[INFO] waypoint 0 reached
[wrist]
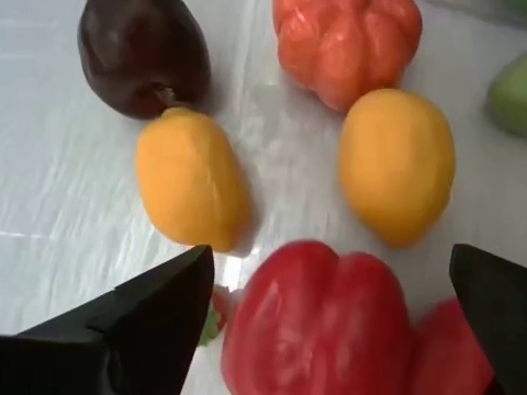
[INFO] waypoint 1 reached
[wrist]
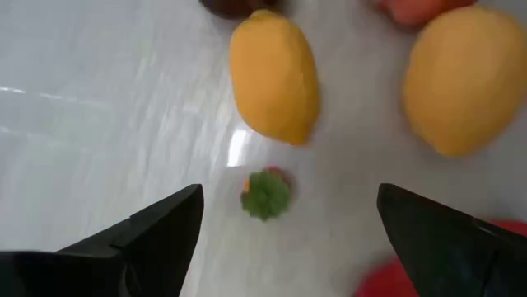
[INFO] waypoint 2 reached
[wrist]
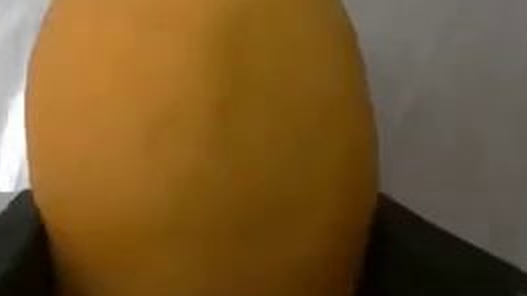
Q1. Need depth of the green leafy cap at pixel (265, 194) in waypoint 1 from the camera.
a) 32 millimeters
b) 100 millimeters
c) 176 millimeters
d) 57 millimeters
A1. c)

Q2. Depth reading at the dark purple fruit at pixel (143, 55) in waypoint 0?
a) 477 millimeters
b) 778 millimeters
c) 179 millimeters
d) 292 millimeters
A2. c)

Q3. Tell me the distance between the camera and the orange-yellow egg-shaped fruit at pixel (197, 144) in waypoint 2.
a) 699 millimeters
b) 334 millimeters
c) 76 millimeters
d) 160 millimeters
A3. c)

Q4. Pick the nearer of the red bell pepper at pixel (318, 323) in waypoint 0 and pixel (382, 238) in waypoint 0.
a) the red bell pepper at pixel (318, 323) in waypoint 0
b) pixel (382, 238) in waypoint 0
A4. a)

